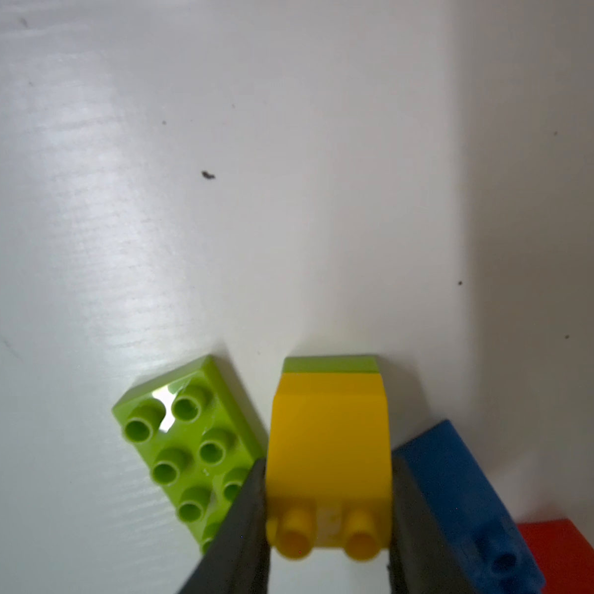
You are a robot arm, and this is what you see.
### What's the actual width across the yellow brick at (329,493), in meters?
0.031 metres

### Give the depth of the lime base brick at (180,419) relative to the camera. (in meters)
0.100 metres

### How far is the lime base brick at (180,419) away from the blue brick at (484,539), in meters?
0.094 metres

